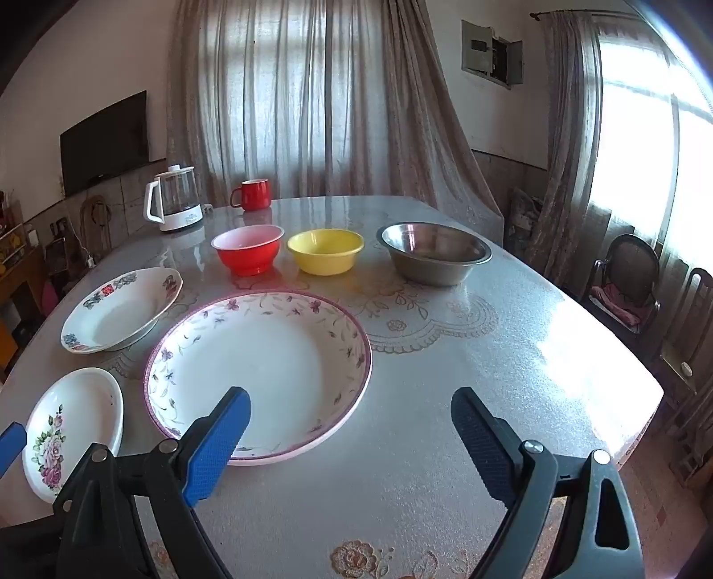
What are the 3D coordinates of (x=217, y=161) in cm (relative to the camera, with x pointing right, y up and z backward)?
(-90.1, 102.7, -150.0)

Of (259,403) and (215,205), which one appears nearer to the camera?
(259,403)

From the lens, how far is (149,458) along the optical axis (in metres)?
0.056

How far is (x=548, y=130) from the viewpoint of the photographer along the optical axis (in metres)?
1.513

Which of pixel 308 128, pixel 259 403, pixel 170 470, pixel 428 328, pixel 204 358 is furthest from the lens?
pixel 308 128

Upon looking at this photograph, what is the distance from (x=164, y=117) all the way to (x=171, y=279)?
6.270 feet

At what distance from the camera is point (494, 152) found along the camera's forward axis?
6.431ft

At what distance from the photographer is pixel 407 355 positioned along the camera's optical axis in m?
0.260

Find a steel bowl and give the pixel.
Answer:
(434, 258)

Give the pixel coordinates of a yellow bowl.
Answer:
(325, 250)

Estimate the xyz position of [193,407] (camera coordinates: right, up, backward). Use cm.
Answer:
(-12.7, -7.8, -18.8)

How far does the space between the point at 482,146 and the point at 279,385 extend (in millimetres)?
2620

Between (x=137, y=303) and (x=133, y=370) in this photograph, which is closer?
(x=133, y=370)

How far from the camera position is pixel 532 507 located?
0.041 m

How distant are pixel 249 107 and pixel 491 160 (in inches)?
81.66

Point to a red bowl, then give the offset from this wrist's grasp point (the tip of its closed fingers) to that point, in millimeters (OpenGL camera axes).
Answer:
(247,254), offset (-140, 116, -222)

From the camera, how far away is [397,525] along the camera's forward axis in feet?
0.426

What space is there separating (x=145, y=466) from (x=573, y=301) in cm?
54.1

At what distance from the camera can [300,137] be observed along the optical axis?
155.1cm

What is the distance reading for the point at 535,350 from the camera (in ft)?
0.863
